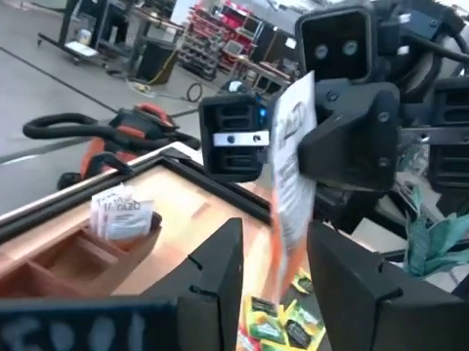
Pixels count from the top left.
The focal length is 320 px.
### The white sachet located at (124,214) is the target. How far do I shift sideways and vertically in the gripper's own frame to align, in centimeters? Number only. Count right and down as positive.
[-17.7, 13.1]

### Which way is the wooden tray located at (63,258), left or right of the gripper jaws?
left

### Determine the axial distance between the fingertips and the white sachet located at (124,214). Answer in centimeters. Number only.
27.5

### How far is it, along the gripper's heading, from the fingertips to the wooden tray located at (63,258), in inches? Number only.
9.0

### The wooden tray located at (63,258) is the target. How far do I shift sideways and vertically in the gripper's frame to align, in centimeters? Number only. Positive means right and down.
[-24.0, 16.8]

